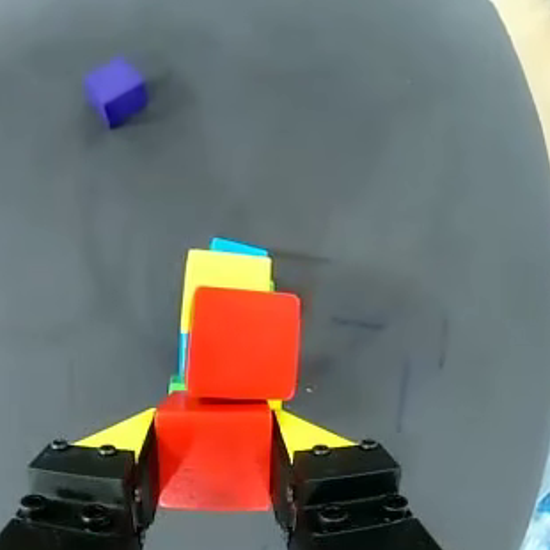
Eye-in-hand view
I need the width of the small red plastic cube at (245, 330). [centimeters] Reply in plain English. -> The physical width of the small red plastic cube at (245, 330) comes out to 2.9 cm.
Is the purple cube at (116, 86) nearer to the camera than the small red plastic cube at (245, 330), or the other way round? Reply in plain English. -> Of the small red plastic cube at (245, 330) and the purple cube at (116, 86), the shallower in depth is the small red plastic cube.
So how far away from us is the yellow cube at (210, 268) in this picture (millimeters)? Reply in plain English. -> The range from the camera to the yellow cube at (210, 268) is 132 mm.
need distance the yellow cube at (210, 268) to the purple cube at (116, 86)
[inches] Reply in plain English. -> The distance separating the yellow cube at (210, 268) and the purple cube at (116, 86) is roughly 5.8 in.
